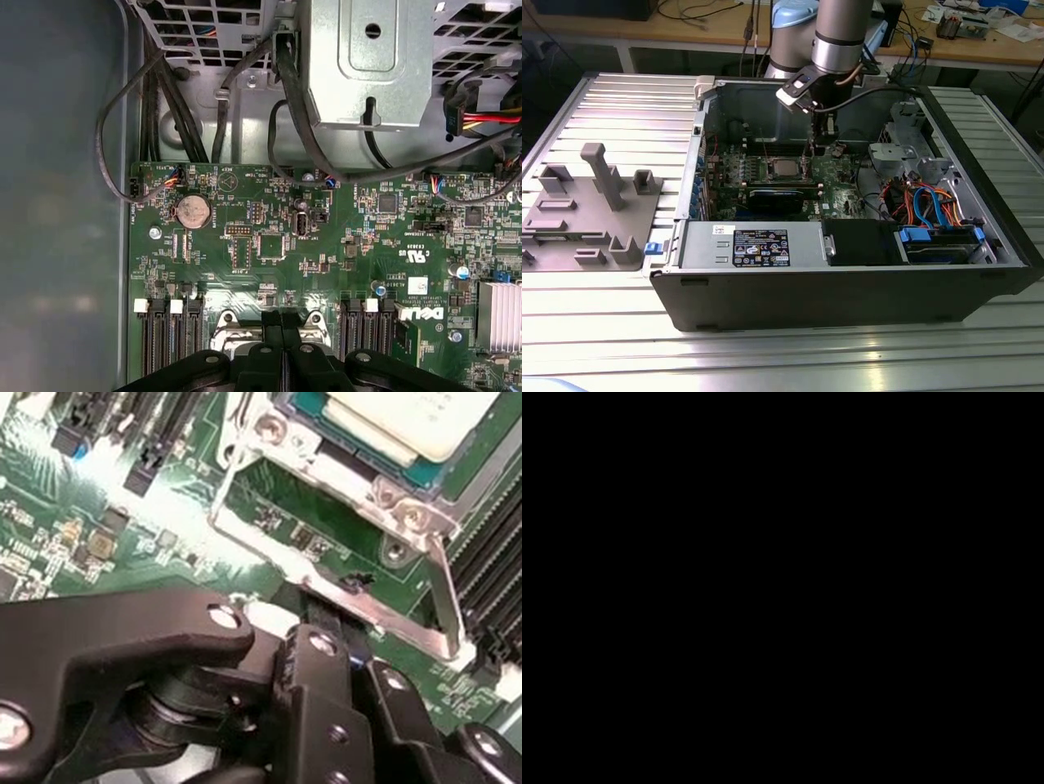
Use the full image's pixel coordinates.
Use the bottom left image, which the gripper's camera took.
distance from the point at (92, 699) to the point at (321, 428)?
[1] 6 cm
[2] 11 cm
[3] 20 cm
Answer: [2] 11 cm
Tell me: the point at (45, 772) or the thin locking lever at (454, 594), which is nearer the camera?
[1] the thin locking lever at (454, 594)
[2] the point at (45, 772)
Answer: [2] the point at (45, 772)
If I drew a straight line from the cpu cover at (405, 512) to the thin locking lever at (454, 594), how long would it be?
[1] 3 cm
[2] 1 cm
Answer: [1] 3 cm
How far into the scene is the cpu cover at (405, 512), counting from the camera?
[1] 19 cm
[2] 9 cm
Answer: [1] 19 cm
